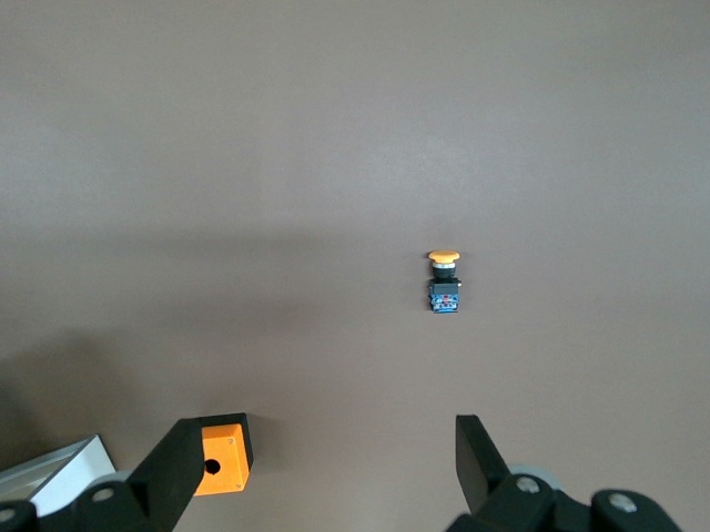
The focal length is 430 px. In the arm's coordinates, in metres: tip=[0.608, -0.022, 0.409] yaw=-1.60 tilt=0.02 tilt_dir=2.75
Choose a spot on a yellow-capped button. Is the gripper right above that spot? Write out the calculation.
Yellow-capped button: at (445, 255)
Where the gripper would land: (348, 270)
Gap right in the image: about 0.122 m
Gap up in the image: about 0.023 m
Image right, in the arm's axes = (cos(yaw), sin(yaw)) = (cos(-1.60), sin(-1.60)) = (-0.029, -1.000)
Image up, in the arm's axes = (-sin(yaw), cos(yaw)) = (1.000, -0.029)
Move = gap right * image right + gap up * image up = 0.122 * (-0.029, -1.000) + 0.023 * (1.000, -0.029) = (0.019, -0.123) m
Target = tip + move = (0.608, -0.022) + (0.019, -0.123) = (0.627, -0.145) m
Length of the move = sqrt(0.019^2 + (-0.123)^2) = 0.124 m
Lined up (within 0.02 m)? 0.124 >= 0.02, so no
